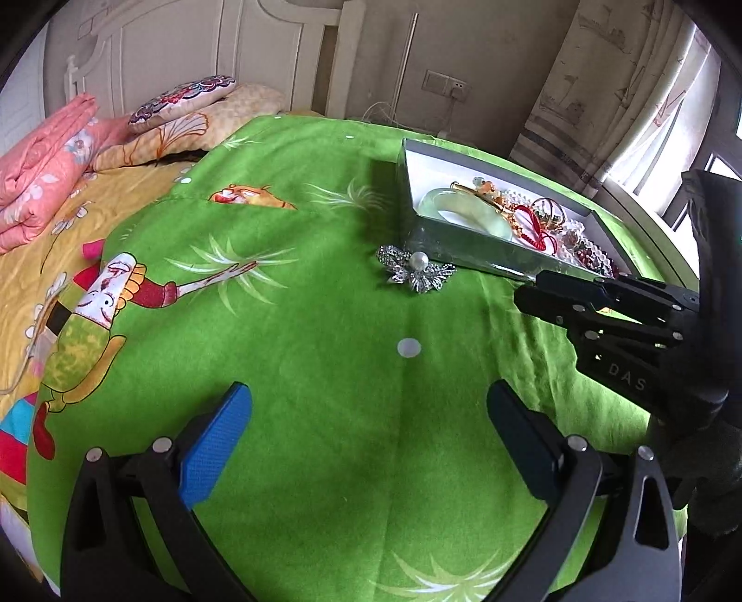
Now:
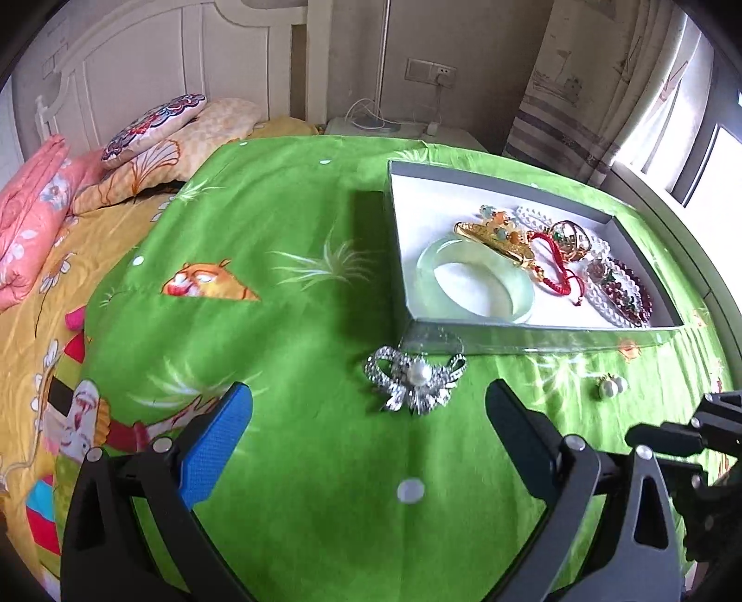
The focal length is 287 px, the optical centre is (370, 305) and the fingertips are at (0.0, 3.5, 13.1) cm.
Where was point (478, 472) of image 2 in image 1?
[466, 345]
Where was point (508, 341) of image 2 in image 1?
[489, 255]
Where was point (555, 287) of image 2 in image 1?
[532, 242]
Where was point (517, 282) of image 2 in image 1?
[497, 226]
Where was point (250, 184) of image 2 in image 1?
[285, 143]
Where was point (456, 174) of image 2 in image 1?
[457, 156]
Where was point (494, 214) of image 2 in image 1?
[483, 182]
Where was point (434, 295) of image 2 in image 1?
[434, 214]
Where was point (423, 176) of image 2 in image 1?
[430, 154]
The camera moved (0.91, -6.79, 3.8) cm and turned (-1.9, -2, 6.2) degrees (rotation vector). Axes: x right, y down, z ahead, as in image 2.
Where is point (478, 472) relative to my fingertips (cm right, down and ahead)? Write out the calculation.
Match in image 1: (466, 345)
Lens distortion: too large to triangulate
Estimated depth ≈ 11.2 cm
Right of the camera ≈ 5.1 cm
Down from the camera ≈ 7.9 cm
Offset = (right, down, depth) - fingertips = (5.1, 7.9, 11.2) - (0.0, 3.5, 13.1) = (5.1, 4.4, -1.9) cm
Is that point where the fingertips would close? no
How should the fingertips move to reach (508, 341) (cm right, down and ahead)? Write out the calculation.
Match in image 1: (489, 255)
Lens distortion: too large to triangulate
Estimated depth ≈ 13.8 cm
Right of the camera ≈ 7.3 cm
Down from the camera ≈ 1.9 cm
Offset = (right, down, depth) - fingertips = (7.3, 1.9, 13.8) - (0.0, 3.5, 13.1) = (7.3, -1.6, 0.7) cm
Is that point where the fingertips would close? no
